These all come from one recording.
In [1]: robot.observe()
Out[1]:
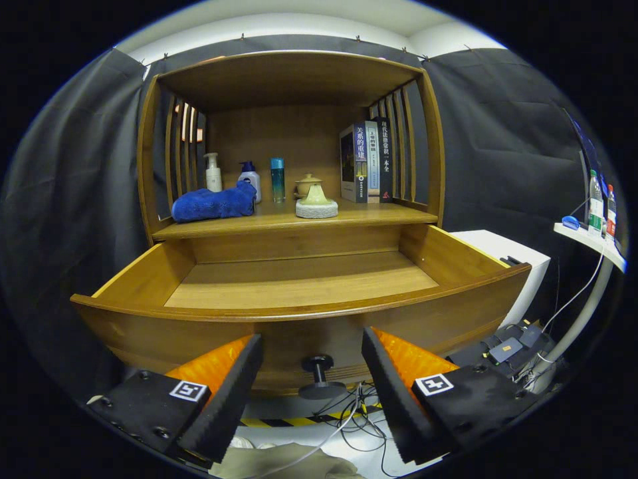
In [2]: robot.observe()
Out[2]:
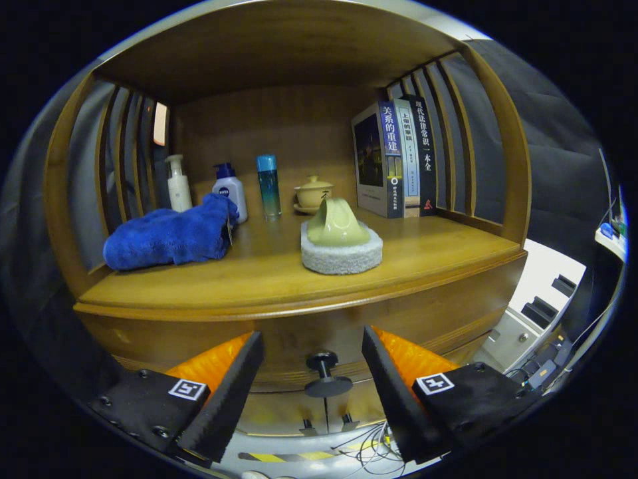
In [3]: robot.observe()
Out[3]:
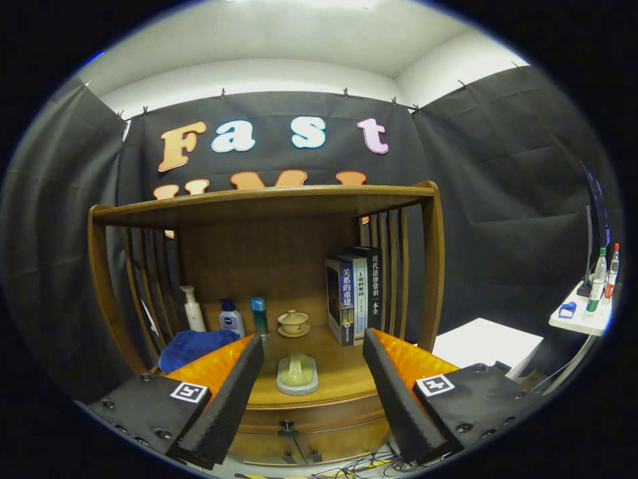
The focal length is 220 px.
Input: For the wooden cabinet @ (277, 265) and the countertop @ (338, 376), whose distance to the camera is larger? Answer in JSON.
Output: {"answer": "wooden cabinet"}
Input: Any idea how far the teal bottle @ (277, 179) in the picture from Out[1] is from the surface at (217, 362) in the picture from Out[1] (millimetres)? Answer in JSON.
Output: {"answer_mm": 586}
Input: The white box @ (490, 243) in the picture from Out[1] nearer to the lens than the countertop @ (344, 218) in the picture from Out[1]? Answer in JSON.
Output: {"answer": false}
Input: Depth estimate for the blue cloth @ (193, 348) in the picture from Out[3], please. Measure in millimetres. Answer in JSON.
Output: {"answer_mm": 369}
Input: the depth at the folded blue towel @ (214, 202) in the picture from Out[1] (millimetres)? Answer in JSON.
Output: {"answer_mm": 386}
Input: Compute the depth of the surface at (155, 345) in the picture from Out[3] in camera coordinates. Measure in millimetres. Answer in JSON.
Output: {"answer_mm": 315}
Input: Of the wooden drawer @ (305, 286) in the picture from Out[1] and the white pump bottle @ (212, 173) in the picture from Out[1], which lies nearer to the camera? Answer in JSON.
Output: {"answer": "wooden drawer"}
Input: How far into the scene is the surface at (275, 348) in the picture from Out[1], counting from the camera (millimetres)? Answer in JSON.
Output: {"answer_mm": 141}
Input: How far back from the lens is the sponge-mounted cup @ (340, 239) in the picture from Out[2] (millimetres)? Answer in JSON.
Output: {"answer_mm": 183}
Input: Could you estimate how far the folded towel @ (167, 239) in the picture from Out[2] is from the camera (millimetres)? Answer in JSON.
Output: {"answer_mm": 195}
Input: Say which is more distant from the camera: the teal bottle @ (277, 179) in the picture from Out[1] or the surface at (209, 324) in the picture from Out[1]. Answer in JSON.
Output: {"answer": "teal bottle @ (277, 179) in the picture from Out[1]"}
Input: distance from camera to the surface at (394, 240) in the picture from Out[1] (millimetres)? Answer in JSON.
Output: {"answer_mm": 515}
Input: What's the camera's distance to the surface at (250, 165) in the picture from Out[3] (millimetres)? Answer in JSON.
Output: {"answer_mm": 963}
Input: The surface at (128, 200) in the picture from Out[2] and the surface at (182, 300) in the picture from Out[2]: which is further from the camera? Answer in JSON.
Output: {"answer": "surface at (128, 200) in the picture from Out[2]"}
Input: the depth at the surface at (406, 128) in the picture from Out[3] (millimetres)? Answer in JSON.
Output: {"answer_mm": 1276}
